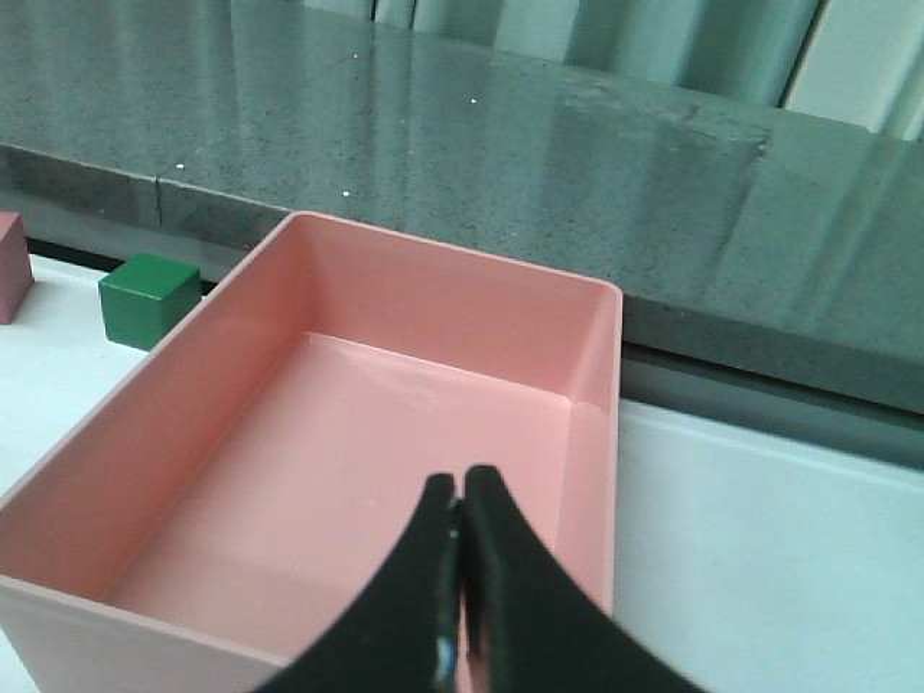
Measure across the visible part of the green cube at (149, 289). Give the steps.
Real size ≈ 7.4 cm
Endpoints: (105, 334), (178, 261)
Apparent size = √((178 - 105)² + (334 - 261)²) = 103 px
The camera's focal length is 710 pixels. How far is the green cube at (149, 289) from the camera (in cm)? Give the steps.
Distance from the camera = focal length × real size / apparent size = 710 × 7.4 / 103 = 51.0 cm
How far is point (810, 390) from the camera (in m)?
0.537
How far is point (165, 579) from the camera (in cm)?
36.5
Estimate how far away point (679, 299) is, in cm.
51.2
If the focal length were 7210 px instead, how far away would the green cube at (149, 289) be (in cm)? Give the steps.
Distance from the camera = focal length × real size / apparent size = 7210 × 7.4 / 103 = 518.0 cm
